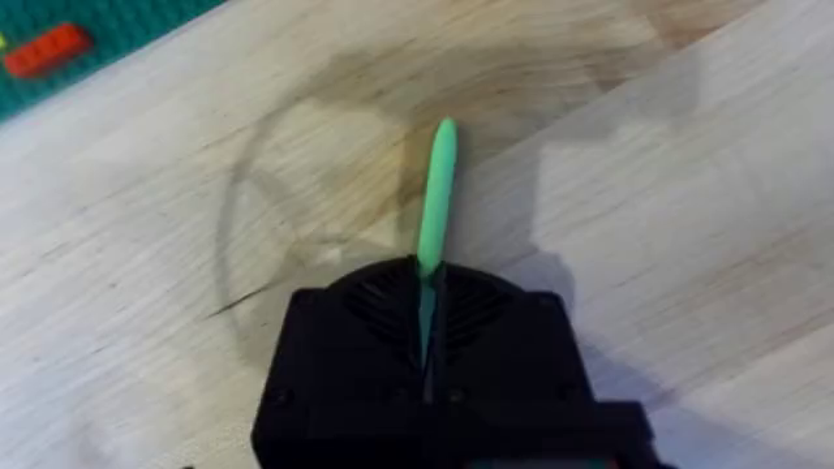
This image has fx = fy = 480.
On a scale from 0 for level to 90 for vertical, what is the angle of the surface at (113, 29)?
3 degrees
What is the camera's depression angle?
83 degrees
